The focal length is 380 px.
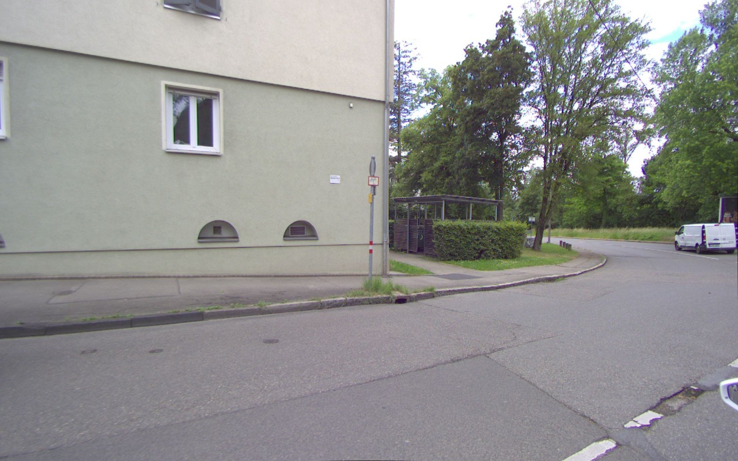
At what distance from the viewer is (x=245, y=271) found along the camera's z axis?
933cm

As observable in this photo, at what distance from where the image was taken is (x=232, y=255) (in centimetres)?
925

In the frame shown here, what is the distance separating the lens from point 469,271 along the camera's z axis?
12356 millimetres

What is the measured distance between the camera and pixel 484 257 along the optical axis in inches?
642

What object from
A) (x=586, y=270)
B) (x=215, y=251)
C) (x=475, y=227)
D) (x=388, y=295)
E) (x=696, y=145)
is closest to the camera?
(x=388, y=295)

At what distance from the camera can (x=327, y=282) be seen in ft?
28.6

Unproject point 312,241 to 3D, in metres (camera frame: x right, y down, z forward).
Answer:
(-1.57, 0.19, 10.09)

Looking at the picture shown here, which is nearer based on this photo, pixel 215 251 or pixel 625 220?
pixel 215 251

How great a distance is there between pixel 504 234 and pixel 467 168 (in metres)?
9.85

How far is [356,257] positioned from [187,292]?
4748 millimetres

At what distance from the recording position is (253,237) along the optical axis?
371 inches

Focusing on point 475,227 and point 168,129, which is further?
point 475,227

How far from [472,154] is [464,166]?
1915 millimetres

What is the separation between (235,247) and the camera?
9261mm

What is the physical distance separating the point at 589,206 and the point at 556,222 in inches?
264

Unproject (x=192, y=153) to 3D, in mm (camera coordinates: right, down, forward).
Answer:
(-4123, -1774, 8691)

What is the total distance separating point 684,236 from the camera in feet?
87.9

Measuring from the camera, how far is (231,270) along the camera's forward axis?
361 inches

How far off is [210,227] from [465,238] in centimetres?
1108

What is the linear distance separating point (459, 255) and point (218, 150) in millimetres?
11784

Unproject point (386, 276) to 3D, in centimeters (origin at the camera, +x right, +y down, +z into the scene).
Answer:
(35, 99, 904)

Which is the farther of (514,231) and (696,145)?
(696,145)

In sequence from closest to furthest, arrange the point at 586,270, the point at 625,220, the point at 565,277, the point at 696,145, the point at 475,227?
the point at 565,277
the point at 586,270
the point at 475,227
the point at 696,145
the point at 625,220
